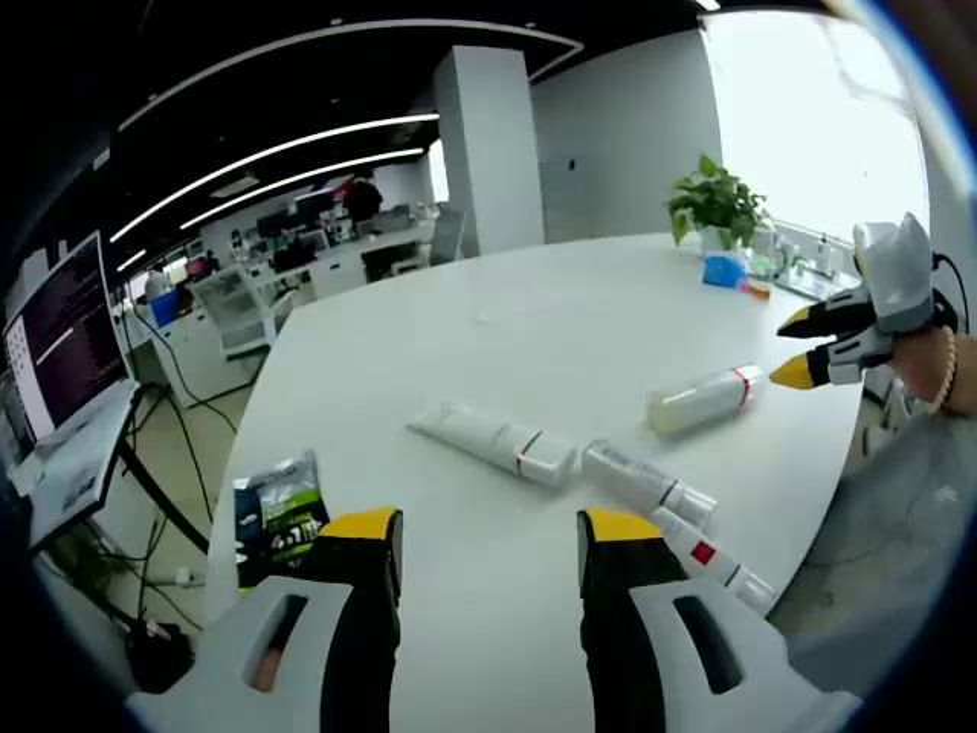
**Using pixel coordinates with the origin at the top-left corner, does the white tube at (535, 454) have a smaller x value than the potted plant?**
yes

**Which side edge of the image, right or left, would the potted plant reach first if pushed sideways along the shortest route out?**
right

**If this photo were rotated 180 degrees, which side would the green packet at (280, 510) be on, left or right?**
right

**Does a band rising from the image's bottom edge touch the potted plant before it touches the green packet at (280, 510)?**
no

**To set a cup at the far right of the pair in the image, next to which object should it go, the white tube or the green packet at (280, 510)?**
the white tube

